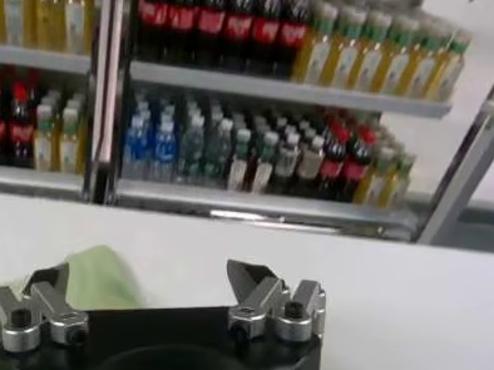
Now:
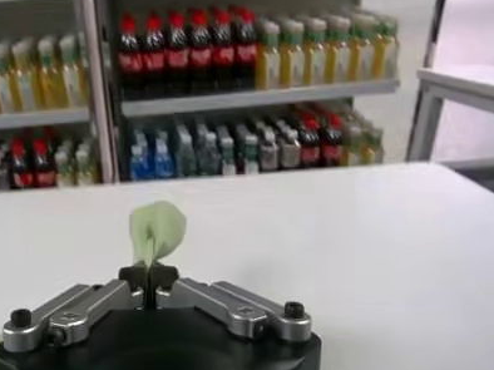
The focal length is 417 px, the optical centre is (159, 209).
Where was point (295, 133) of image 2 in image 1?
[321, 141]
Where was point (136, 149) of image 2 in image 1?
[136, 121]
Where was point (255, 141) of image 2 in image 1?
[275, 140]
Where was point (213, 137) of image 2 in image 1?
[229, 125]
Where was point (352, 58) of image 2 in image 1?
[408, 69]
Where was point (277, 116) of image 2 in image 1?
[301, 115]
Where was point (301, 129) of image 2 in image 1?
[327, 138]
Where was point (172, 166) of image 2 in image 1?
[174, 148]
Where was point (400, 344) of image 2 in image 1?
out of view
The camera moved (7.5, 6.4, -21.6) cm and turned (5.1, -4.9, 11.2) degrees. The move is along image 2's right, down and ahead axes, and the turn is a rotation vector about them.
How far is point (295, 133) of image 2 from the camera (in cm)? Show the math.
In image 1: (321, 141)
Lens distortion: small
With the camera's turn undone = (321, 141) rotated by (-5.1, 4.9, -11.2) degrees = (347, 142)
Shift in x = 347 − 295 = 52 px
Pixels from centre = 347 − 159 = 188 px
Depth = (focal length × move right − pixels from centre × move ahead) ÷ shift = (417 × 7.5 − 188 × (-21.6)) ÷ 52 = (3127.5 − (-4060.8)) ÷ 52 = 7188.3 ÷ 52 = 138.2 cm
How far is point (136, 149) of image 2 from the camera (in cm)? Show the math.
In image 1: (136, 121)
Lens distortion: small
With the camera's turn undone = (136, 121) rotated by (-5.1, 4.9, -11.2) degrees = (159, 162)
Shift in x = 159 − 136 = 23 px
Pixels from centre = 159 − 159 = 0 px
Depth = (focal length × move right − pixels from centre × move ahead) ÷ shift = (417 × 7.5 − 0 × (-21.6)) ÷ 23 = (3127.5 − 0) ÷ 23 = 3127.5 ÷ 23 = 136.0 cm
